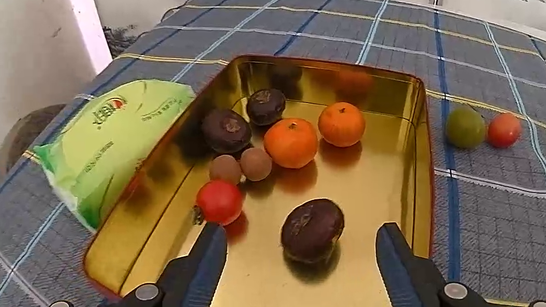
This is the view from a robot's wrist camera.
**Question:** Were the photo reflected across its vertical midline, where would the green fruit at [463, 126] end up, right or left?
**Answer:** left

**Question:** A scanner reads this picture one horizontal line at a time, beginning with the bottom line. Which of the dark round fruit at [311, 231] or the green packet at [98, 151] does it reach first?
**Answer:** the dark round fruit

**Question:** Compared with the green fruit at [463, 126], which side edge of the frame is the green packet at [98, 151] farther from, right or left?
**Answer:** right

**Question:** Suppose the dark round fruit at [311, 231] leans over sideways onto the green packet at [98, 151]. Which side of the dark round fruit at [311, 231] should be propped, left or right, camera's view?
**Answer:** left

